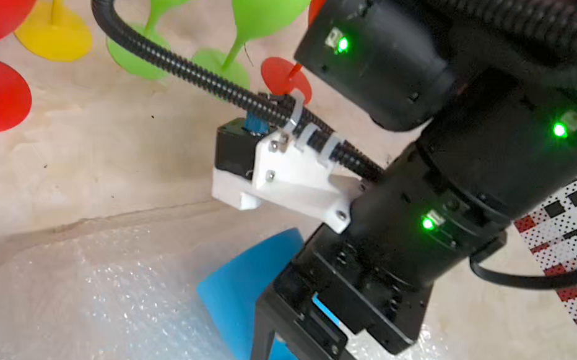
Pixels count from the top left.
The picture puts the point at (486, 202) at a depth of 19.2 centimetres.
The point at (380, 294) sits 21.5 centimetres from the camera.
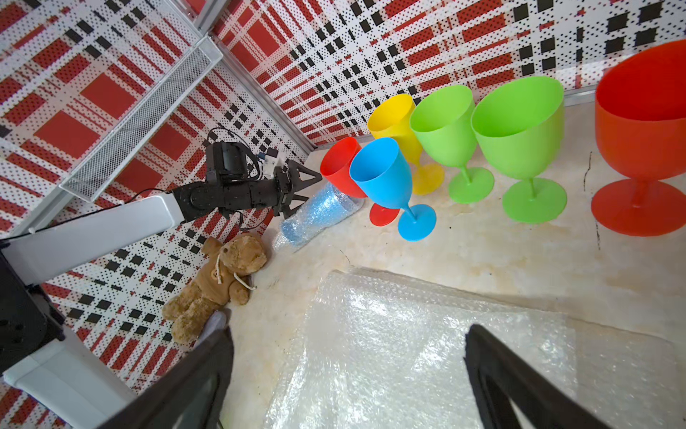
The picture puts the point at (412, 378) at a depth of 31.6 centimetres.
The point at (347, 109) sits 72.6 centimetres from the camera.
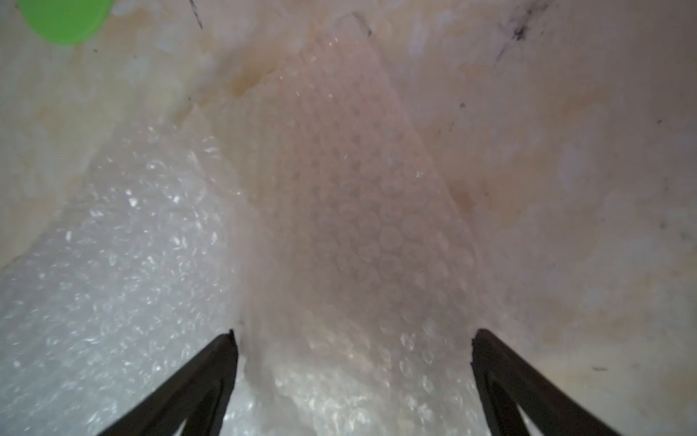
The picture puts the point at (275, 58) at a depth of 11.4 centimetres.
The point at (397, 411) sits 10.9 centimetres from the camera.
